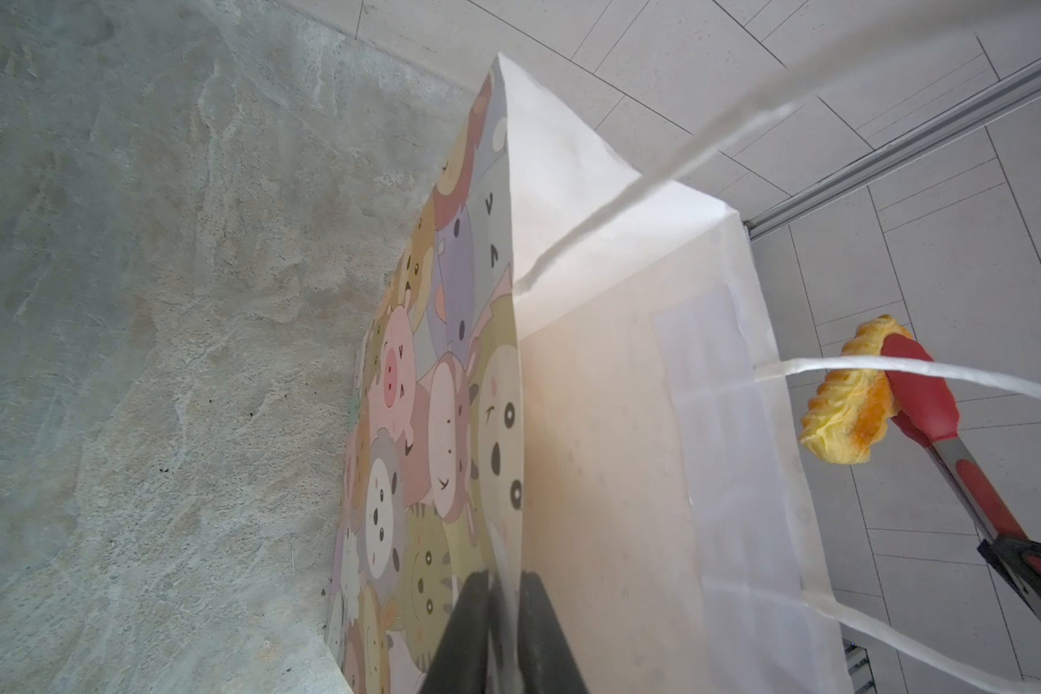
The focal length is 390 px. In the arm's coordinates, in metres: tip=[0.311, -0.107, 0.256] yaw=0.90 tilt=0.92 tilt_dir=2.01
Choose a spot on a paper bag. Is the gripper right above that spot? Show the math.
Paper bag: pixel (500, 440)
Spot straight below the gripper: (498, 589)
Error right in the image ≈ -0.009 m
Error up in the image ≈ 0.030 m
Image right, in the arm's axes = (cos(yaw), sin(yaw)) = (cos(0.90), sin(0.90)) = (0.622, 0.783)
Image up, in the arm's axes = (-sin(yaw), cos(yaw)) = (-0.783, 0.622)
Move = error right * image right + error up * image up = -0.009 * (0.622, 0.783) + 0.030 * (-0.783, 0.622) = (-0.029, 0.012) m
Goal = tip + move = (0.311, -0.107) + (-0.029, 0.012) = (0.282, -0.095) m
Distance to move = sqrt((-0.029)^2 + 0.012^2) = 0.031 m
Lined up (within 0.02 m)? 0.031 >= 0.02, so no
